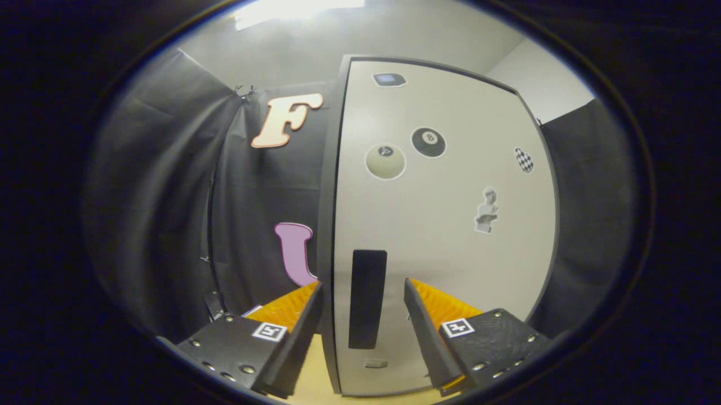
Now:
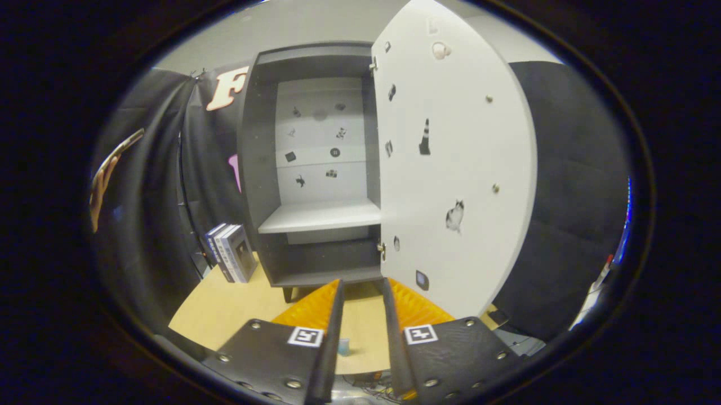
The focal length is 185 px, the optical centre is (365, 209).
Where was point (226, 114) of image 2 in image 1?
[277, 158]
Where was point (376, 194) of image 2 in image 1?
hidden
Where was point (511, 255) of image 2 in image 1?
moved
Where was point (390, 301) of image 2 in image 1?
on the gripper
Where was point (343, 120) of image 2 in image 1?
hidden
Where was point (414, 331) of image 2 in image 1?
on the gripper
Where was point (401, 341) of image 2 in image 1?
on the gripper
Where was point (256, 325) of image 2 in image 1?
on the gripper
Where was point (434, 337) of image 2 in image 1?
on the gripper
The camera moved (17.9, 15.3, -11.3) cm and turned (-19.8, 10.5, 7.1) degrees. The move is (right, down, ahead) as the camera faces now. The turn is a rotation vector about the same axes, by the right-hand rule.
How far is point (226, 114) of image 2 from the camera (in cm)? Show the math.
Same point in image 1: (277, 158)
Lens distortion: too large to triangulate
Depth ≈ 56.6 cm
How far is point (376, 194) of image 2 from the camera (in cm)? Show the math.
Same point in image 1: hidden, so can't triangulate
Depth ≈ 59.9 cm
